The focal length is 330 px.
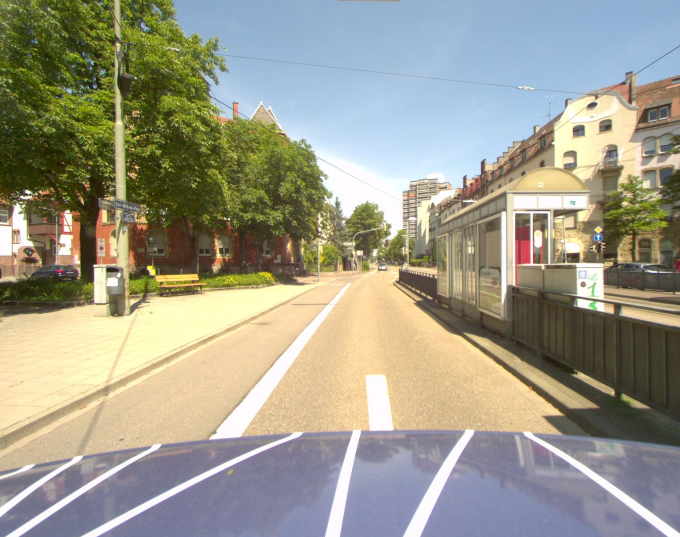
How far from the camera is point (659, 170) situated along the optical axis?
31.7m

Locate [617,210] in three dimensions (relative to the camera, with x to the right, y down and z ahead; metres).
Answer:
(26.30, -5.43, 29.99)

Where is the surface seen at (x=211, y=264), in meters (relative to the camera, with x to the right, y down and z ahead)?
(-13.52, -0.44, 36.21)

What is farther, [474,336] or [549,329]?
[474,336]

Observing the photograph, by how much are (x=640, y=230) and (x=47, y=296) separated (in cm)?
4621

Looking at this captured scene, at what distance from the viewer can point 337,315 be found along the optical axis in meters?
10.5

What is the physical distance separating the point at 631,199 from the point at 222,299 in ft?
121

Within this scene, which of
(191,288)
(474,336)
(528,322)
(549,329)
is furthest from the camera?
(191,288)

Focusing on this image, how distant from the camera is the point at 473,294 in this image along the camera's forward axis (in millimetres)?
7452

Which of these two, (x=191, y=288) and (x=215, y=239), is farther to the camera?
(x=215, y=239)

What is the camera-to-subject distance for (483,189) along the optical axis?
201 feet

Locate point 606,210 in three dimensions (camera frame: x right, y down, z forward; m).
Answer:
(29.28, -6.33, 34.90)

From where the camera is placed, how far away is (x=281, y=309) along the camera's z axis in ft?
41.0

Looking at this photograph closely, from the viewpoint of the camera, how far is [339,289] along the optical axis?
2103cm

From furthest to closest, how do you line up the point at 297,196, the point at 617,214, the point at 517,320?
the point at 617,214, the point at 297,196, the point at 517,320

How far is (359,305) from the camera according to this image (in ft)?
42.2

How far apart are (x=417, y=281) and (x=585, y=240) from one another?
31.9m

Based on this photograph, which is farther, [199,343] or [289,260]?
[289,260]

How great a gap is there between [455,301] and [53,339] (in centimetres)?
905

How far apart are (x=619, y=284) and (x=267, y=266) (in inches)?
1265

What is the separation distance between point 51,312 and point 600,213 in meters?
45.2

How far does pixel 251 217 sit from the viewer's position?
66.5 feet

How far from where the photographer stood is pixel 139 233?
1251 inches
